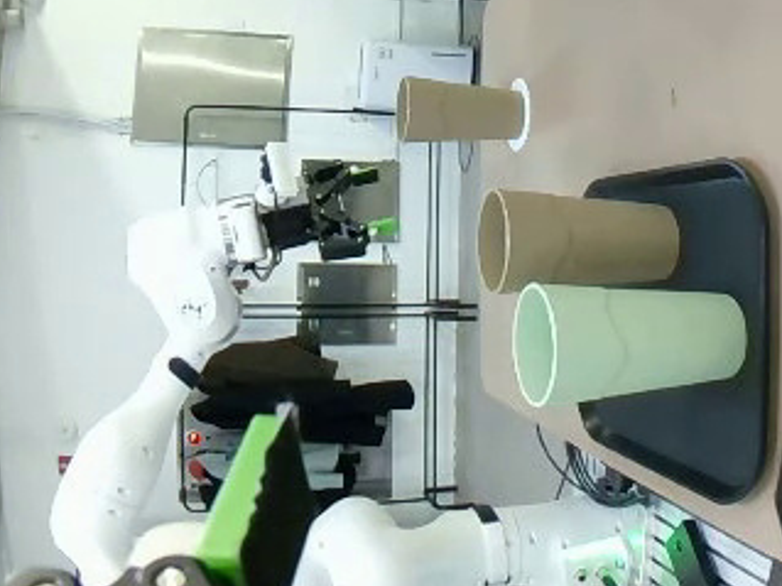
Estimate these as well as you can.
Up or down in the image: which way must the mint cup at (584,342) move to reach the tan cup at (535,236)?
=> Up
Is a finger opening of 20 centimeters wide enough for the mint cup at (584,342)?
=> Yep
If the camera stays put, does the mint cup at (584,342) need to go right or left to end up horizontally centred?
=> Left
To place the tan cup at (535,236) at the horizontal centre of the image, should we move it left or right?
=> Left
